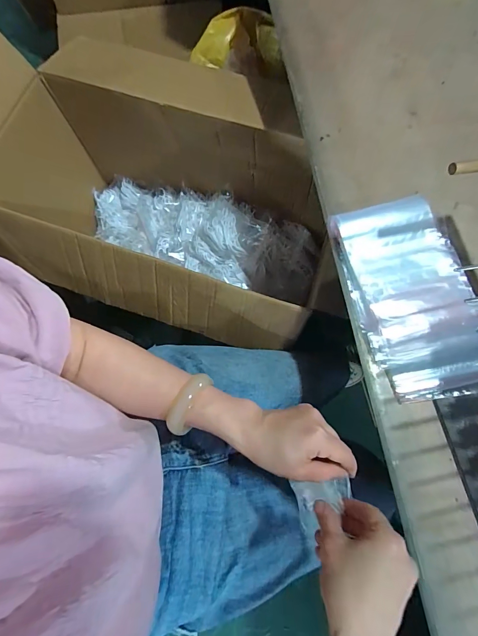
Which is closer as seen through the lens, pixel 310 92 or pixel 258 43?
pixel 310 92

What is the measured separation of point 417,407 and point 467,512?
116 mm

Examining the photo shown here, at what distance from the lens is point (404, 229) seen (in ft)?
1.37

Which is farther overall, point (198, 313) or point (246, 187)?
point (246, 187)

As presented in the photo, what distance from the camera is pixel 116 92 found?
0.65 metres

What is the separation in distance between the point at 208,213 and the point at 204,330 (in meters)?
0.33

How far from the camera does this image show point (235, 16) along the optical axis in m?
0.72

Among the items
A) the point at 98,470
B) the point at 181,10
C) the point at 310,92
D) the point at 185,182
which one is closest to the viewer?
the point at 98,470

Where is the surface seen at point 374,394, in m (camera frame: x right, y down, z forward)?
(0.160, 0.090, 0.386)

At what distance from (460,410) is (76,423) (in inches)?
15.58

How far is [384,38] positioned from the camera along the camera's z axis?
0.52 m

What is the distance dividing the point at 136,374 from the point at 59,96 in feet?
2.27

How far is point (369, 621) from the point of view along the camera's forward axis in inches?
9.14

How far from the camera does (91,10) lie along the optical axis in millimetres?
1124

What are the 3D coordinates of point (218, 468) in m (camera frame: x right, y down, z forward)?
(-0.026, 0.198, 0.436)

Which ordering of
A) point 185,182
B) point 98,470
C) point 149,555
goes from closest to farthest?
point 98,470 → point 149,555 → point 185,182

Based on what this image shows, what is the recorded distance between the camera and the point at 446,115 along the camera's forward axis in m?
0.49

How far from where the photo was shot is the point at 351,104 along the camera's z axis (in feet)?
1.60

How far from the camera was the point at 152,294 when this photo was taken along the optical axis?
1.943ft

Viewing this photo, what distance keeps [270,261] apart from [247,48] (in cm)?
45.2

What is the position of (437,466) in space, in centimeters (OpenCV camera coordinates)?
(21.9, 16.4, 35.5)

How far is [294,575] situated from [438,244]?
0.46 m

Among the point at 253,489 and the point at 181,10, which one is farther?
the point at 181,10
